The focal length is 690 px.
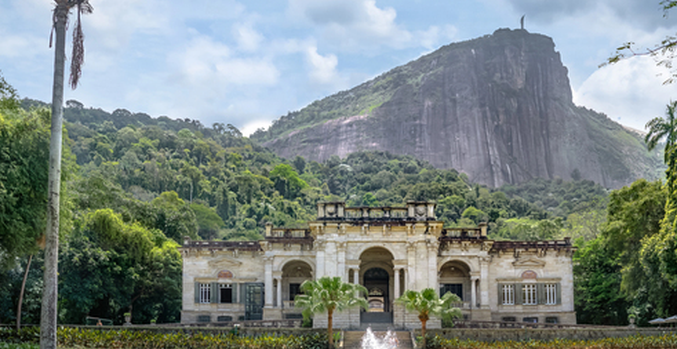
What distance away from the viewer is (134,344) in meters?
27.3

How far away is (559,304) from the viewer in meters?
36.7

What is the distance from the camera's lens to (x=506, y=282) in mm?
37239

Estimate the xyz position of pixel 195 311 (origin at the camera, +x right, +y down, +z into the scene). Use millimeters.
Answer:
(-7670, 7458, 37970)

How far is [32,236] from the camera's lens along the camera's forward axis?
20.8m

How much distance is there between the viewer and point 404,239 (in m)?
35.2

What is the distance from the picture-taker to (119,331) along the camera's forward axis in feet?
92.7

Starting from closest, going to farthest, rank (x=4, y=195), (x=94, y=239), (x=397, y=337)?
(x=4, y=195)
(x=397, y=337)
(x=94, y=239)

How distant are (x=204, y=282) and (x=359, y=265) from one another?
28.5 feet

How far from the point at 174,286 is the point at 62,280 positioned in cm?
675

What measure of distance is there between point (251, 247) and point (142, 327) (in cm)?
929

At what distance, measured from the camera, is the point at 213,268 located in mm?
38401

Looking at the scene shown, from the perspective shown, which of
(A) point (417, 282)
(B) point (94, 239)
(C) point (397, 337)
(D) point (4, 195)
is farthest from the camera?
(B) point (94, 239)

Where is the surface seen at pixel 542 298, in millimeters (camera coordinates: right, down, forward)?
(11240, 6837, 36855)

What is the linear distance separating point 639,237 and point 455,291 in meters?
10.4

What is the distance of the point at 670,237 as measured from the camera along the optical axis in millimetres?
27029

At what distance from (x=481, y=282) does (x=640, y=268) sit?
27.3 ft

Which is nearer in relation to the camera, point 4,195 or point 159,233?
point 4,195

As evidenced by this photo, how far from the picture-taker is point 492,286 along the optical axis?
37.2 metres

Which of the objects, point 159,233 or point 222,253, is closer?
point 222,253

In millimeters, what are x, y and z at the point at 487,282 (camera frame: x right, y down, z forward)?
(8229, 5942, 37214)

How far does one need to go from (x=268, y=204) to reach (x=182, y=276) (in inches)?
1566
